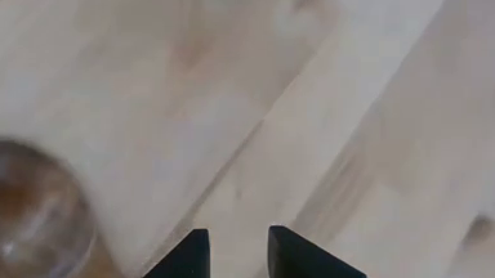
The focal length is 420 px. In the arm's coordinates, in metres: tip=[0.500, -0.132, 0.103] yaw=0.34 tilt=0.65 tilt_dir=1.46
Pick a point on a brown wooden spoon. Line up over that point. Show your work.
Brown wooden spoon: at (8, 220)
Where the gripper would land: (153, 253)
Gap right in the image ≈ -0.064 m
Gap up in the image ≈ 0.011 m
Image right, in the arm's axes = (cos(yaw), sin(yaw)) = (cos(0.34), sin(0.34)) = (0.943, 0.333)
Image up, in the arm's axes = (-sin(yaw), cos(yaw)) = (-0.333, 0.943)
Move = gap right × image right + gap up × image up = -0.064 × (0.943, 0.333) + 0.011 × (-0.333, 0.943) = (-0.064, -0.011) m
Target = tip + move = (0.500, -0.132) + (-0.064, -0.011) = (0.436, -0.143) m
Distance to move = √((-0.064)² + (-0.011)²) = 0.065 m
Lined up already (within 0.02 m)? 0.065 ≥ 0.02, so no
